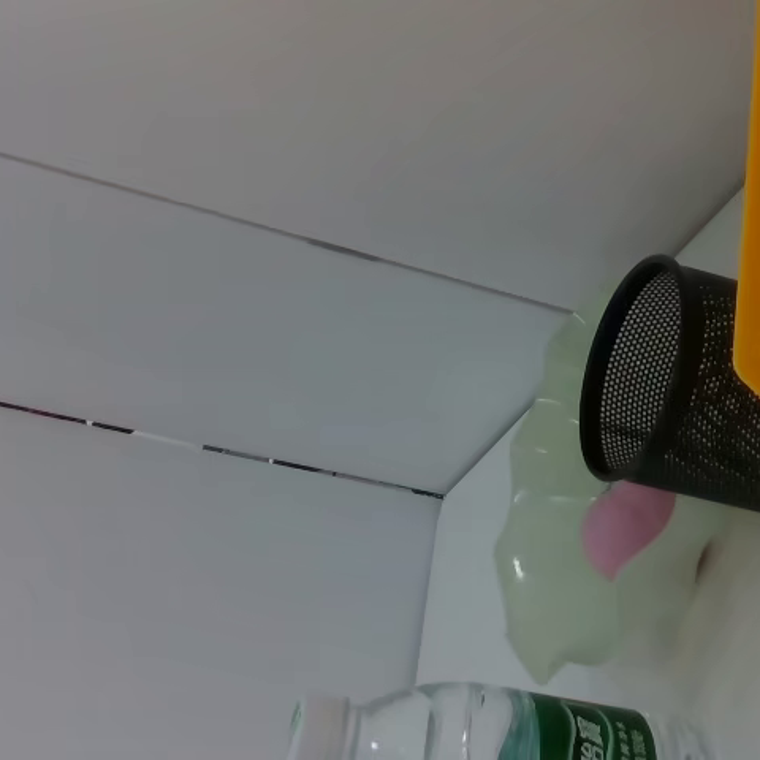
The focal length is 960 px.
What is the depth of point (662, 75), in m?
0.462
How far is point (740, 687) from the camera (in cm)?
41.0
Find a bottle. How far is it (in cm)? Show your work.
Position in the image: (445, 721)
Opposite edges: (293, 722), (684, 722)
Apparent size = 684 - 293 = 391 px
Physical size: about 17.6 cm
Distance from the camera = focal length * physical size / apparent size = 960 * 17.6 / 391 = 43.2 cm
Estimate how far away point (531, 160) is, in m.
0.527
